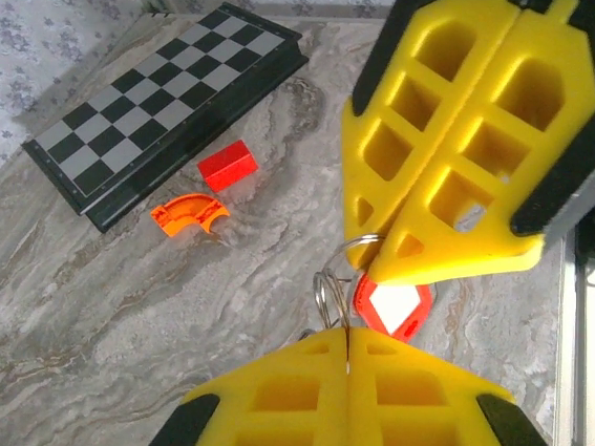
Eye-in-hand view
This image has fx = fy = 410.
The off-center distance of the red block at x=232, y=164 from the gripper centerline is 13 centimeters left.
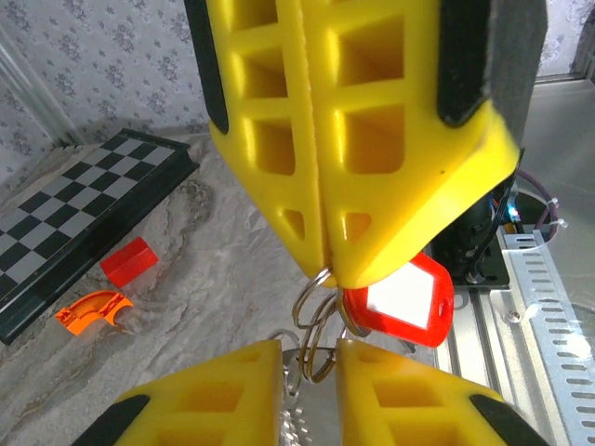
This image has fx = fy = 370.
The off-center distance of the red block from the gripper centerline is 22 centimeters left.
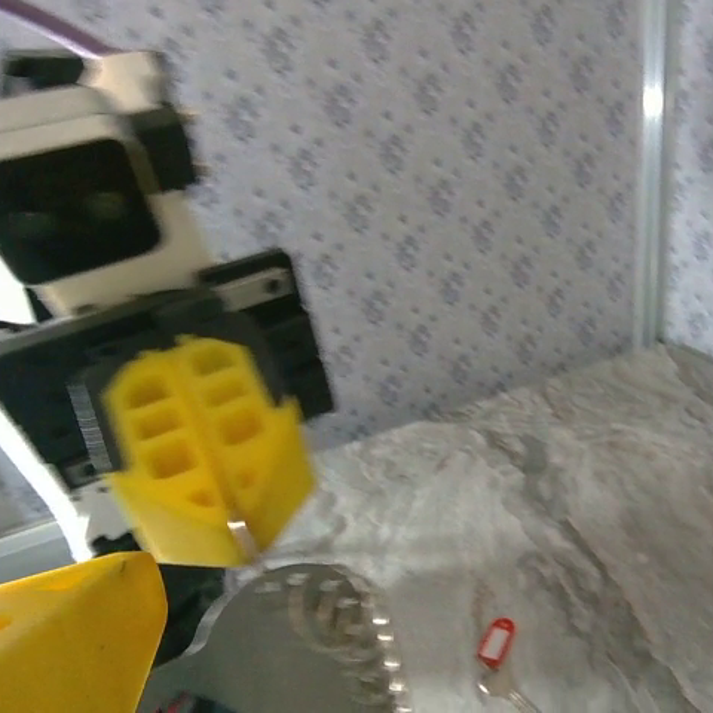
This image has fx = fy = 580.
The off-center distance of the red tag from the gripper centerline is 5 centimeters right.
